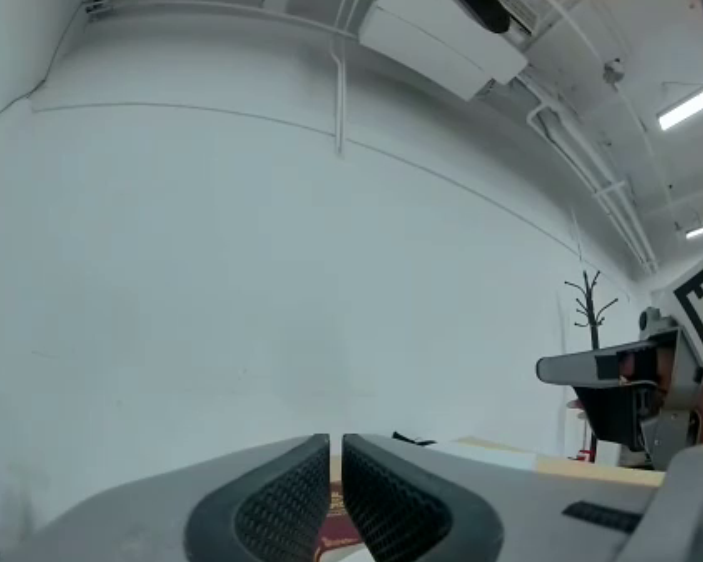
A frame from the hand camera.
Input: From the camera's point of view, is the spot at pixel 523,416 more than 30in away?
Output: yes
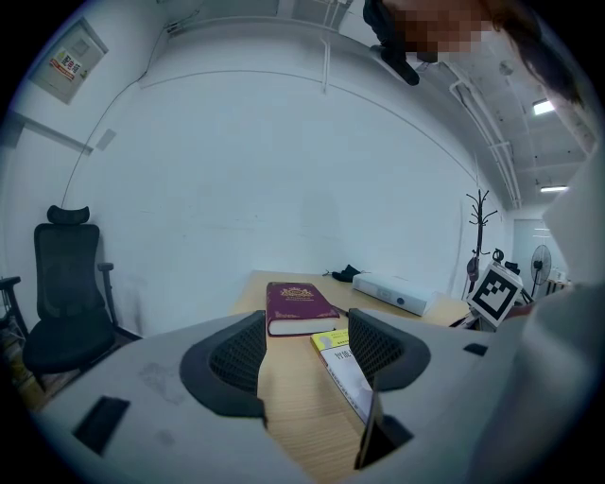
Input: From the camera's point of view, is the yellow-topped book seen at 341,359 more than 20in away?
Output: no
